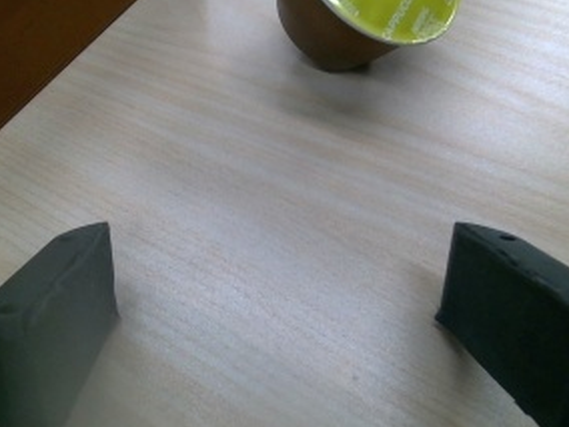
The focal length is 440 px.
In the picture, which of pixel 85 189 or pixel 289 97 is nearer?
pixel 85 189

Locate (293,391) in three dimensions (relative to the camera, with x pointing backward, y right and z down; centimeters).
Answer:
(-9.7, 0.2, 4.0)

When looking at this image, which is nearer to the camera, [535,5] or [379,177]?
[379,177]

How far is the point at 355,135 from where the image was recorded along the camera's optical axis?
0.133 meters

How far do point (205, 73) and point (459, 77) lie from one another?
82 mm

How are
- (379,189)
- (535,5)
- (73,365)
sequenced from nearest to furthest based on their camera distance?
(73,365), (379,189), (535,5)

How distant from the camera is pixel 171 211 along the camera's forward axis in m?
0.115

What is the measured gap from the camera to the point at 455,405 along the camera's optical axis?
9.8 cm

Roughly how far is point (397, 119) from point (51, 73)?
0.360 feet

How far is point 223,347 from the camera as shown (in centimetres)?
10.0

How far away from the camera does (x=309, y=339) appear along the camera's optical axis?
0.336 ft

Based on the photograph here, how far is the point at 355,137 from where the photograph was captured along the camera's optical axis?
132mm

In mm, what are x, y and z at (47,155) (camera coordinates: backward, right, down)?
(-121, -69, -17)

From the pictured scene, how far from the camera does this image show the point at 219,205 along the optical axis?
0.386 feet

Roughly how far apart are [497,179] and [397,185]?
29mm

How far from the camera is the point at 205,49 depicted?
0.479 feet

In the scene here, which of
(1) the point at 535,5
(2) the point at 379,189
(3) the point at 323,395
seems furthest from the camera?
(1) the point at 535,5

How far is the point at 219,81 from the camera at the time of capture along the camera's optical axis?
0.140 metres

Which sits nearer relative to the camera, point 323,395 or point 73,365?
point 73,365

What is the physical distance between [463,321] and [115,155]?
0.323 feet

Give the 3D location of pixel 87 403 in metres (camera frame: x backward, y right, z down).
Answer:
(-0.091, -0.044, 0.042)

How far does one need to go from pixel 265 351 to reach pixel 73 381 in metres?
0.045
